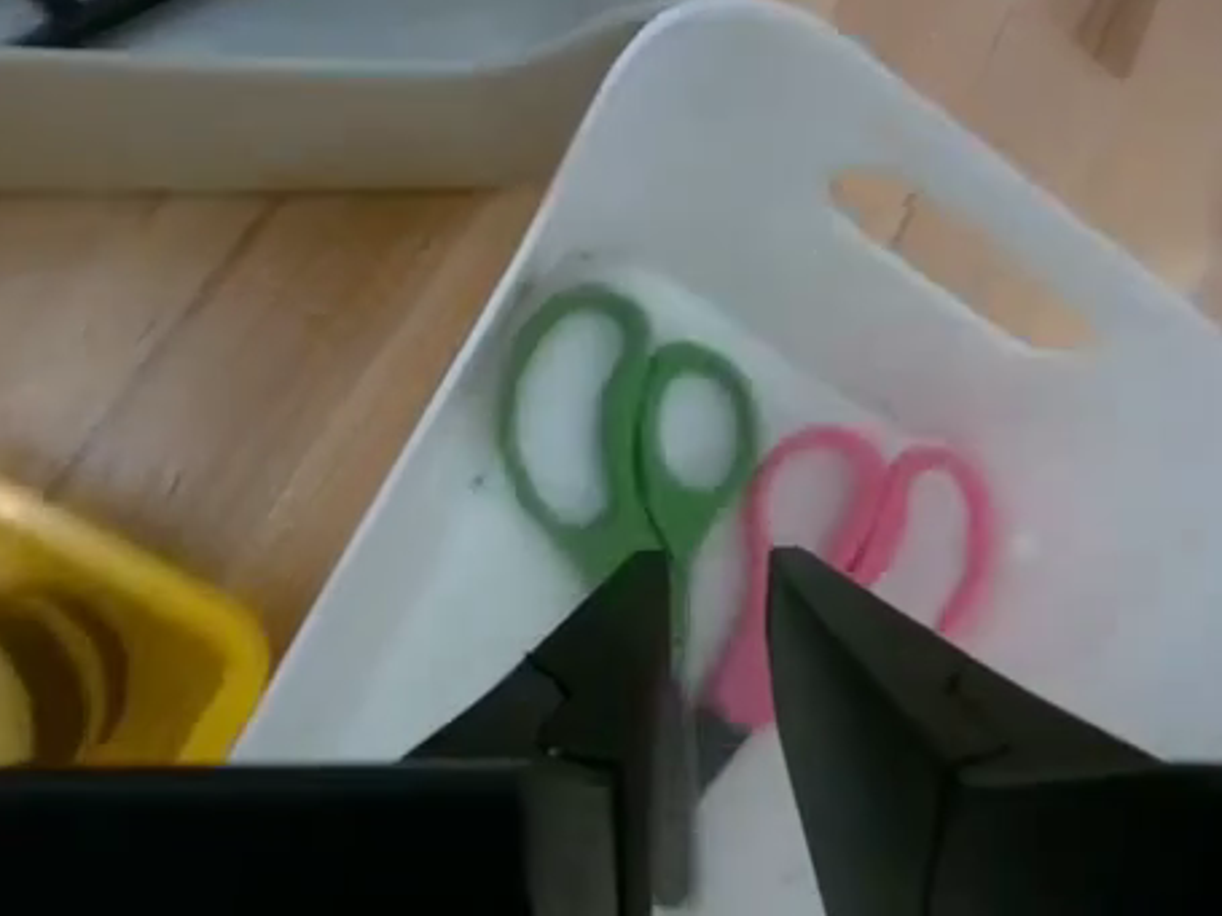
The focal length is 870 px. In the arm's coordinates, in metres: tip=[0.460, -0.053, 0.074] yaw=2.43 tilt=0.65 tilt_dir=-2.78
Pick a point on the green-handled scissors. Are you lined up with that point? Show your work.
Green-handled scissors: at (659, 514)
Where the gripper would land if lowered straight down: (573, 608)
Gap right in the picture ~ 0.016 m
Gap up in the picture ~ 0.020 m
Picture right, in the arm's axes = (cos(yaw), sin(yaw)) = (cos(2.43), sin(2.43)) = (-0.757, 0.653)
Picture up, in the arm's axes = (-sin(yaw), cos(yaw)) = (-0.653, -0.757)
Move = gap right * picture right + gap up * picture up = 0.016 * (-0.757, 0.653) + 0.020 * (-0.653, -0.757) = (-0.025, -0.005) m
Goal = tip + move = (0.460, -0.053) + (-0.025, -0.005) = (0.435, -0.058) m
Length of the move = sqrt((-0.025)**2 + (-0.005)**2) = 0.025 m
Lined up (within 0.02 m)? 0.025 >= 0.02, so no
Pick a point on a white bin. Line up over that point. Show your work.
White bin: at (1142, 449)
Where the gripper would land if lowered straight down: (573, 608)
Gap right in the picture ~ 0.099 m
Gap up in the picture ~ 0.030 m
Picture right, in the arm's axes = (cos(yaw), sin(yaw)) = (cos(2.43), sin(2.43)) = (-0.757, 0.653)
Picture up, in the arm's axes = (-sin(yaw), cos(yaw)) = (-0.653, -0.757)
Move = gap right * picture right + gap up * picture up = 0.099 * (-0.757, 0.653) + 0.030 * (-0.653, -0.757) = (-0.095, 0.042) m
Goal = tip + move = (0.460, -0.053) + (-0.095, 0.042) = (0.365, -0.011) m
Length of the move = sqrt((-0.095)**2 + 0.042**2) = 0.104 m
Lined up before moving (within 0.02 m)? 0.104 >= 0.02, so no
